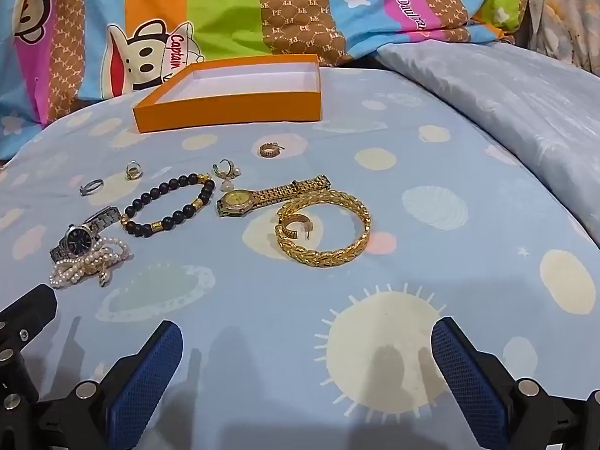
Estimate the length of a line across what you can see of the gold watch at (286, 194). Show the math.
Real size ~ 7.9 cm
Opposite edges: (216, 206), (329, 187)
Size in pixels = sqrt((329 - 216)**2 + (206 - 187)**2) = 115 px
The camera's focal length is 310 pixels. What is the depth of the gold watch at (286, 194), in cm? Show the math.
Depth = focal length * real size / size in pixels = 310 * 7.9 / 115 = 21.3 cm
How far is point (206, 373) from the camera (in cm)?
12.4
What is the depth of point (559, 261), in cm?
16.2
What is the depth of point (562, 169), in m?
0.201
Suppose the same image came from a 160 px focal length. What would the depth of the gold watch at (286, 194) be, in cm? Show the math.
Depth = focal length * real size / size in pixels = 160 * 7.9 / 115 = 11.0 cm
